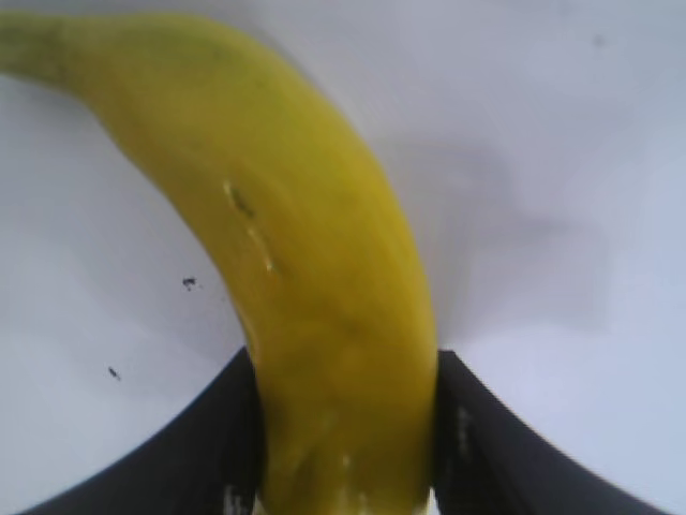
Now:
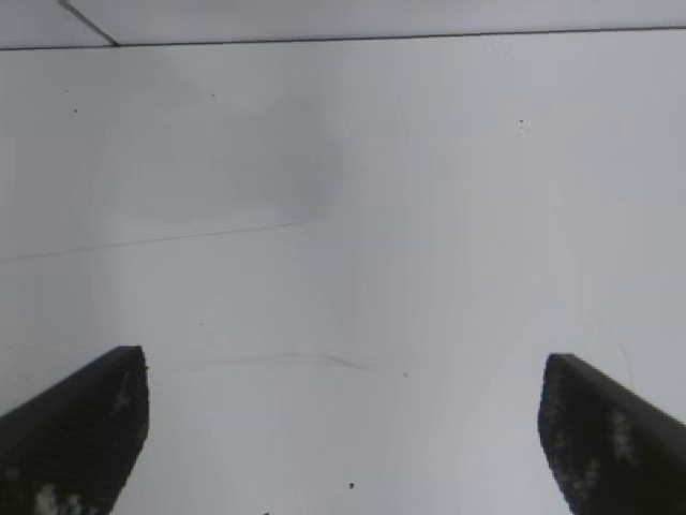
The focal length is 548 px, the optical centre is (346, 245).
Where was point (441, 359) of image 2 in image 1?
out of view
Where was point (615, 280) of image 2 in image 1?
out of view
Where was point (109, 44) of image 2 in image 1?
out of view
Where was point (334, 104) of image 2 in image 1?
out of view
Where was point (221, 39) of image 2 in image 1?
out of view
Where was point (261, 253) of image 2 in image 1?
out of view
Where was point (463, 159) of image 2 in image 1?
out of view
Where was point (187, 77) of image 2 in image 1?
out of view
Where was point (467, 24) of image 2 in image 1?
out of view
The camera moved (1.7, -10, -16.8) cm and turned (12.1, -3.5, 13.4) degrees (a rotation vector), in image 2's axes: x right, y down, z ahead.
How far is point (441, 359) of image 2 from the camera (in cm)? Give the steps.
In image 1: out of view, so can't triangulate
Depth ≈ 29.4 cm
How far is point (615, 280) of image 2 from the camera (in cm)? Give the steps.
In image 1: out of view, so can't triangulate
Depth ≈ 29.2 cm
